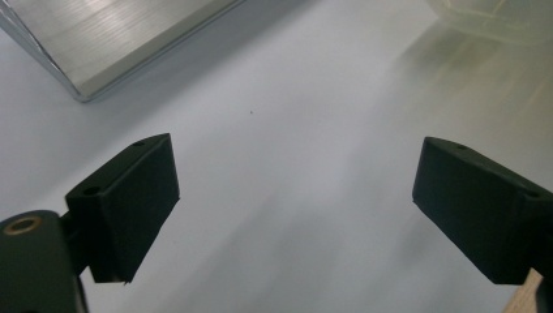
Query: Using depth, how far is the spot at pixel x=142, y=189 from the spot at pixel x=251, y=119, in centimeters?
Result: approx. 9.9 centimeters
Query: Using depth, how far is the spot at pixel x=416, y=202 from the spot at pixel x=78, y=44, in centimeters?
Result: approx. 23.5 centimeters
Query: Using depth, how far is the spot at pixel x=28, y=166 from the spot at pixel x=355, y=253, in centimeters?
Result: approx. 19.1 centimeters
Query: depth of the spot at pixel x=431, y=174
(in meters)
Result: approx. 0.093 meters
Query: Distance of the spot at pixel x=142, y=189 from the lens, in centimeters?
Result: approx. 7.7 centimeters
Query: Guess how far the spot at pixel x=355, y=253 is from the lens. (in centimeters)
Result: approx. 12.4 centimeters
